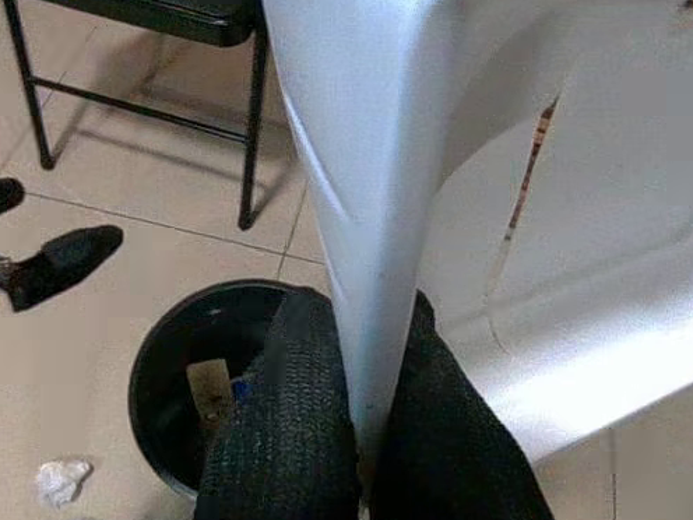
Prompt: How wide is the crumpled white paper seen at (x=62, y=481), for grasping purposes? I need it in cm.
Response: Best guess: 6 centimeters.

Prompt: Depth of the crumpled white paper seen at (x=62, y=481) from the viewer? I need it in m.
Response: The camera is 0.76 meters from the crumpled white paper seen at (x=62, y=481).

